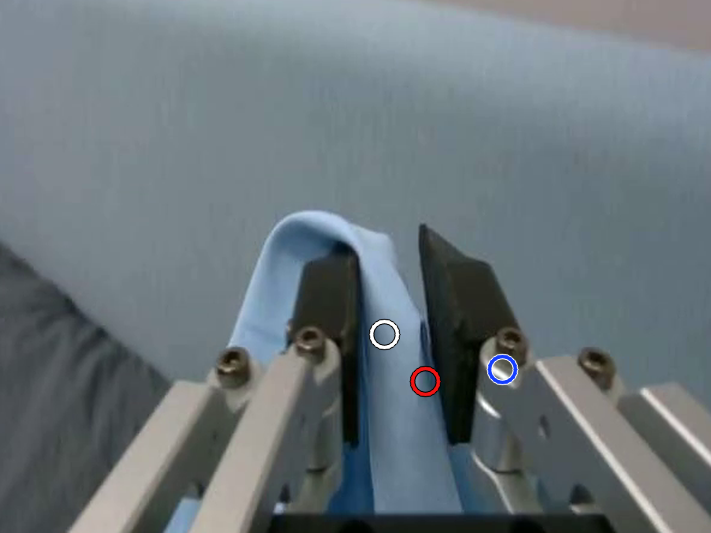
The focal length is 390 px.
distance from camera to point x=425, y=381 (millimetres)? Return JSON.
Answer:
{"value_mm": 116}
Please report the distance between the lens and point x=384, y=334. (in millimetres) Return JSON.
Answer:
{"value_mm": 118}
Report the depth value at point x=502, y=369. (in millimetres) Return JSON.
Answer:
{"value_mm": 88}
